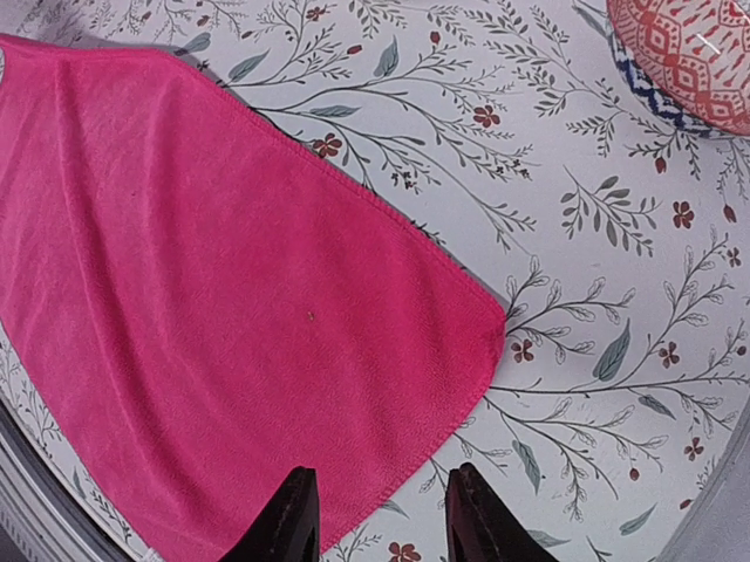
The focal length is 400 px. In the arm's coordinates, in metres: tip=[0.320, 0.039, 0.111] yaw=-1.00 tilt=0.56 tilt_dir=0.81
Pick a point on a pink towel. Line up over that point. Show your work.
Pink towel: pixel (225, 316)
Spot straight below the gripper: (411, 404)
Error right in the picture ≈ -0.103 m
Error up in the picture ≈ 0.046 m
Picture right, in the arm's axes = (cos(yaw), sin(yaw)) = (cos(-1.00), sin(-1.00)) = (0.540, -0.841)
Picture up, in the arm's axes = (-sin(yaw), cos(yaw)) = (0.841, 0.540)
Move = error right · picture right + error up · picture up = -0.103 · (0.540, -0.841) + 0.046 · (0.841, 0.540) = (-0.017, 0.111) m
Target = tip + move = (0.320, 0.039) + (-0.017, 0.111) = (0.303, 0.150) m
Length of the move = √((-0.017)² + 0.111²) = 0.112 m
Lined up already (within 0.02 m)? 0.112 ≥ 0.02, so no
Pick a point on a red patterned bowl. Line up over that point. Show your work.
Red patterned bowl: pixel (688, 43)
Spot straight below the gripper: (411, 404)
Error right in the picture ≈ 0.191 m
Error up in the picture ≈ 0.203 m
Picture right, in the arm's axes = (cos(yaw), sin(yaw)) = (cos(-1.00), sin(-1.00)) = (0.540, -0.841)
Picture up, in the arm's axes = (-sin(yaw), cos(yaw)) = (0.841, 0.540)
Move = error right · picture right + error up · picture up = 0.191 · (0.540, -0.841) + 0.203 · (0.841, 0.540) = (0.274, -0.051) m
Target = tip + move = (0.320, 0.039) + (0.274, -0.051) = (0.594, -0.012) m
Length of the move = √(0.274² + (-0.051)²) = 0.279 m
Lined up already (within 0.02 m)? 0.279 ≥ 0.02, so no
